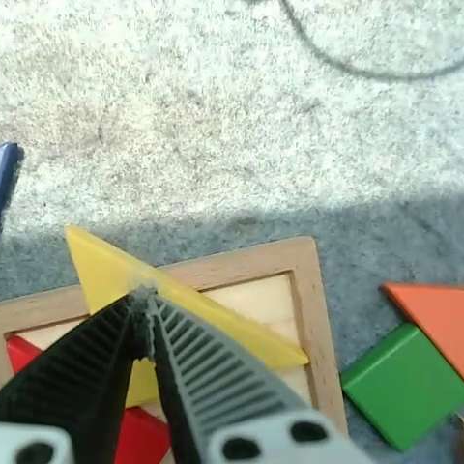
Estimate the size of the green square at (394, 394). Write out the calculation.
Actual span ≈ 3.5 cm
Endpoints: (367, 417), (442, 355)
Span in the image = √((442 - 367)² + (417 - 355)²) = 97 px
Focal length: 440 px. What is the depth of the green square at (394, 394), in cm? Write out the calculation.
Distance from the camera = focal length · actual span / span in the image = 440 · 3.5 / 97 = 15.9 cm
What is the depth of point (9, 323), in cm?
15.3
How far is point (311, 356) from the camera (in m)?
0.159
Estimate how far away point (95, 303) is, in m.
0.151
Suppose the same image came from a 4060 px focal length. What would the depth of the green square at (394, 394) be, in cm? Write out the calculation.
Distance from the camera = focal length · actual span / span in the image = 4060 · 3.5 / 97 = 146.5 cm
